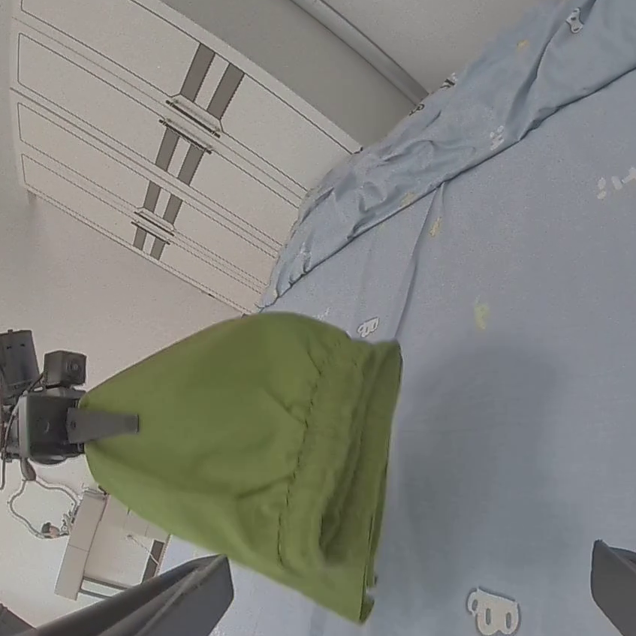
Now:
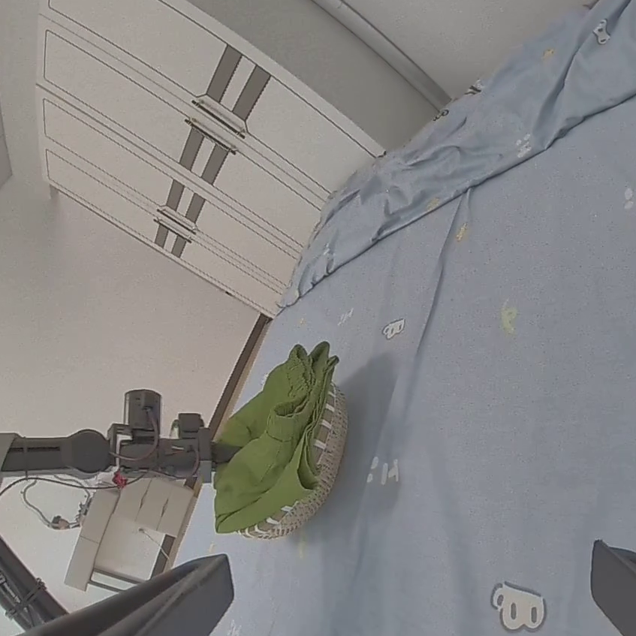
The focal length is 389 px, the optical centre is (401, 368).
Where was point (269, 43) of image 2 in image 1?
[243, 41]
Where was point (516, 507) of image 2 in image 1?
[490, 510]
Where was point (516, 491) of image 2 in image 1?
[489, 493]
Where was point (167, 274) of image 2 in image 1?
[147, 276]
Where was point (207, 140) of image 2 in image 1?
[182, 140]
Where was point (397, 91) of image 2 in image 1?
[373, 86]
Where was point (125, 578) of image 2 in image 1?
[115, 585]
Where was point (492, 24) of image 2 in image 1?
[469, 17]
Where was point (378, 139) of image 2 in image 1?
[354, 135]
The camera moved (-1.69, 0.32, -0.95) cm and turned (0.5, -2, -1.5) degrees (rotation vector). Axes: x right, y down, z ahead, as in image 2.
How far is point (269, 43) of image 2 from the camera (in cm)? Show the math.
Match in image 1: (243, 41)
Lens distortion: too large to triangulate
Estimated depth ~ 100.2 cm
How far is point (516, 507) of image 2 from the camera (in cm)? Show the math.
Match in image 1: (490, 510)
Lens distortion: too large to triangulate
Estimated depth ~ 30.7 cm
